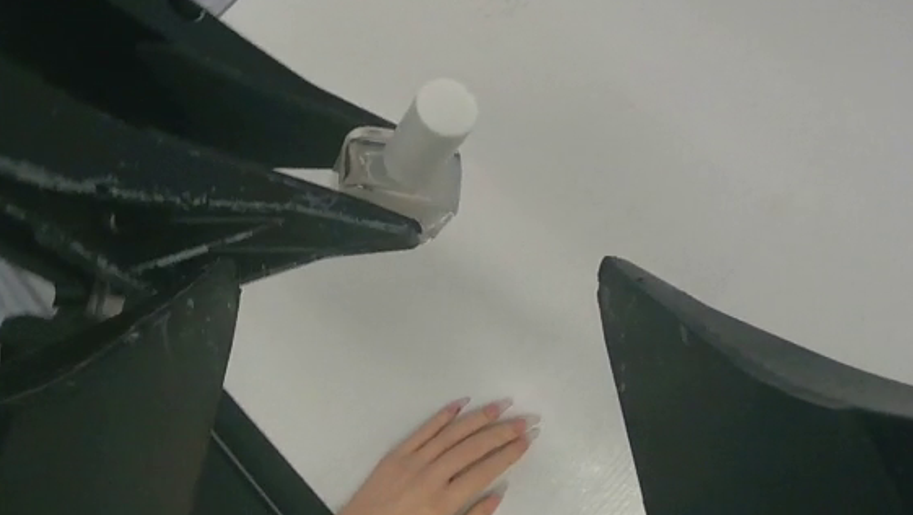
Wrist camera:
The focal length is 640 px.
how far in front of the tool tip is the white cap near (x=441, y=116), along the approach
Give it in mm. 28 mm
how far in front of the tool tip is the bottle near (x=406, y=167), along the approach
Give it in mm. 30 mm
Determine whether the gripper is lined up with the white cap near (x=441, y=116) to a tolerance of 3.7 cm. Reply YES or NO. YES
